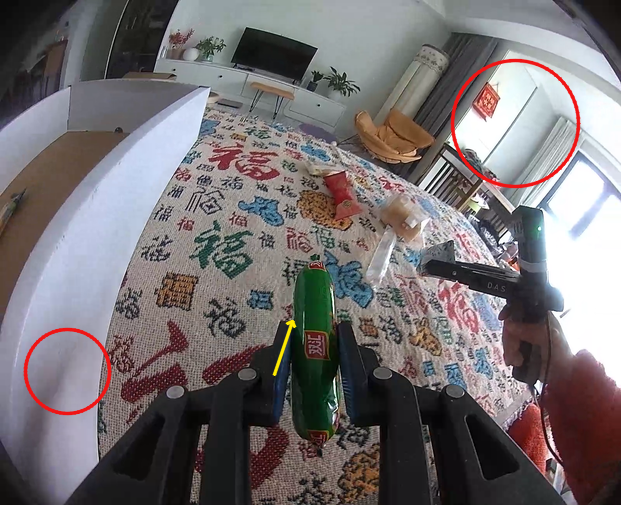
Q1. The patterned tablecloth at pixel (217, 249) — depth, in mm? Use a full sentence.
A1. The range from the camera to the patterned tablecloth at pixel (217, 249) is 219 millimetres.

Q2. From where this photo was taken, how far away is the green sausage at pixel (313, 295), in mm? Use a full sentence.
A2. Measured from the camera, the green sausage at pixel (313, 295) is 116 millimetres away.

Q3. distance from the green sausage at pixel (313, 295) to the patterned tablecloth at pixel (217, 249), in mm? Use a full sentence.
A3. The Euclidean distance from the green sausage at pixel (313, 295) to the patterned tablecloth at pixel (217, 249) measures 142 millimetres.

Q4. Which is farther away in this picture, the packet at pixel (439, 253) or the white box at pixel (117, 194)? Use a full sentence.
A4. Of the packet at pixel (439, 253) and the white box at pixel (117, 194), the one with the larger depth is the packet.

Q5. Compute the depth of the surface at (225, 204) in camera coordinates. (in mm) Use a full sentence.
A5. The surface at (225, 204) has a depth from the camera of 262 millimetres.

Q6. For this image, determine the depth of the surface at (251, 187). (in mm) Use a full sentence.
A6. In camera coordinates, the surface at (251, 187) has a depth of 302 millimetres.

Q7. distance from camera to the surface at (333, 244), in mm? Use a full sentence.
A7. Relative to the camera, the surface at (333, 244) sits at a depth of 301 millimetres.

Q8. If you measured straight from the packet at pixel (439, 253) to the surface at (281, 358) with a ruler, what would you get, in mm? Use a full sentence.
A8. The distance from the packet at pixel (439, 253) to the surface at (281, 358) is 256 millimetres.

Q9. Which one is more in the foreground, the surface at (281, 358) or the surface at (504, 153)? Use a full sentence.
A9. Measured from the camera, the closer of the surface at (281, 358) and the surface at (504, 153) is the surface at (281, 358).

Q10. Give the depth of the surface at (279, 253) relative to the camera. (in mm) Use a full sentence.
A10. In this image, the depth of the surface at (279, 253) is roughly 251 millimetres.

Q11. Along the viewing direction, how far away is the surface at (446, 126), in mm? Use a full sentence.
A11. As far as I can tell, the surface at (446, 126) is 1915 millimetres from the camera.

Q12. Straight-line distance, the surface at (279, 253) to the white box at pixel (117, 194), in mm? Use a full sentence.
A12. The 3D distance between the surface at (279, 253) and the white box at pixel (117, 194) comes to 170 millimetres.

